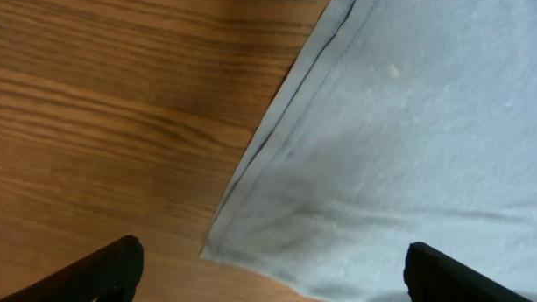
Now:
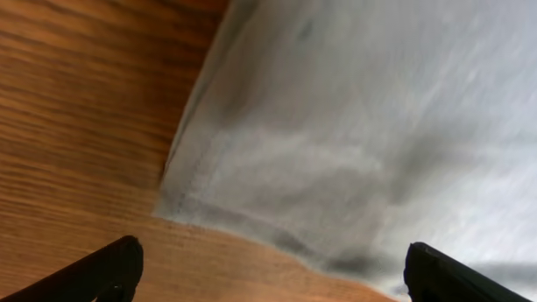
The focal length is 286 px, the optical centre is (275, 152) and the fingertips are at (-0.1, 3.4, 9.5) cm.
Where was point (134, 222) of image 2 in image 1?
[186, 262]
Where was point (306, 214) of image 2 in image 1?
[293, 256]
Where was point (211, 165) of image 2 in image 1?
[237, 226]
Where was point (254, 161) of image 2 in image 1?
[262, 224]
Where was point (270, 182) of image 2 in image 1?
[271, 236]
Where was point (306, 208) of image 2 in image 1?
[293, 253]
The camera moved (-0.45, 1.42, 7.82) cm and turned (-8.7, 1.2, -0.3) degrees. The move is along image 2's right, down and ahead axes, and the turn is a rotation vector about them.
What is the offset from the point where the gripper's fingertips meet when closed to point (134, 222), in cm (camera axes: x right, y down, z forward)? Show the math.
Match in image 1: (186, 262)
Lens distortion: small
Without the rotation = (186, 262) rotated by (8.7, -1.2, 0.3) degrees = (183, 215)
Shift in x = 183 - 134 = 49 px
Pixels from centre = 183 - 275 = -92 px
Depth = (focal length * move right - pixels from centre * move ahead) / shift = (286 * (-0.45) - (-92) * 7.82) / 49 = (-128.7 - (-719.44)) / 49 = 590.74 / 49 = 12.1 cm
Right of the camera = (x - centre x) * depth / focal length = (134 - 275) * 12.1 / 286 = -6.0 cm
Down from the camera = (y - centre y) * depth / focal length = (222 - 152) * 12.1 / 286 = 3.0 cm
From the fingertips = (right, down, depth) - fingertips = (-6.0, 3.0, 12.1) - (-0.1, 3.4, 9.5) = (-5.9, -0.4, 2.6) cm
Would the fingertips close on that exact spot? no
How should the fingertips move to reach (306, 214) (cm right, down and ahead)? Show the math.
Match in image 1: (293, 256)
Lens distortion: small
Without the rotation = (293, 256) rotated by (8.7, -1.2, 0.3) degrees = (286, 209)
Shift in x = 286 - 306 = -20 px
Pixels from centre = 286 - 275 = 11 px
Depth = (focal length * move right - pixels from centre * move ahead) / shift = (286 * (-0.45) - 11 * 7.82) / (-20) = (-128.7 - 86.02) / (-20) = -214.72 / (-20) = 10.7 cm
Right of the camera = (x - centre x) * depth / focal length = (306 - 275) * 10.7 / 286 = 1.2 cm
Down from the camera = (y - centre y) * depth / focal length = (214 - 152) * 10.7 / 286 = 2.3 cm
From the fingertips = (right, down, depth) - fingertips = (1.2, 2.3, 10.7) - (-0.1, 3.4, 9.5) = (1.3, -1.1, 1.2) cm
Would the fingertips close on that exact spot? no
